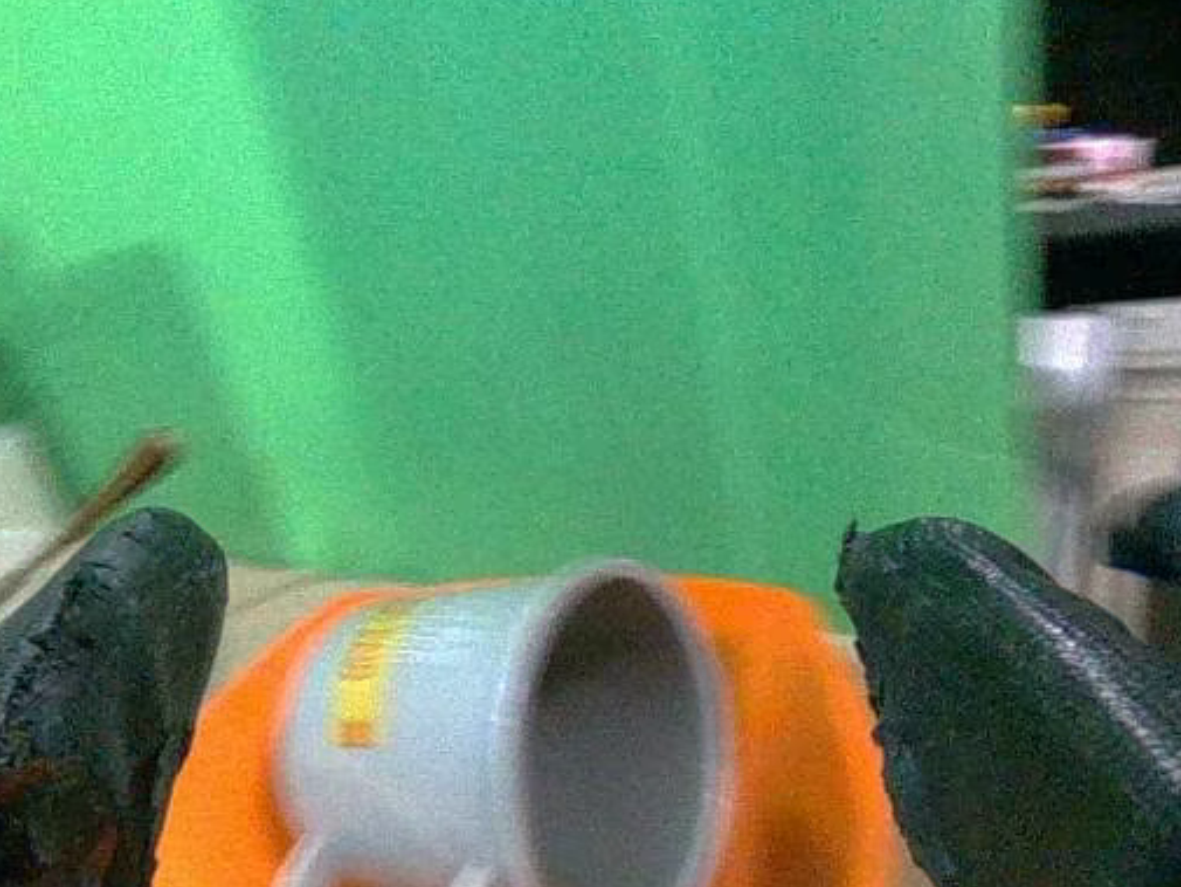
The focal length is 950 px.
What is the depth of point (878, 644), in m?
0.091
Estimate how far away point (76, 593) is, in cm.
7.4
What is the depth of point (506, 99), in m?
0.294
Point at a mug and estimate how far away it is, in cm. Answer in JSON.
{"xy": [506, 752], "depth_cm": 17.0}
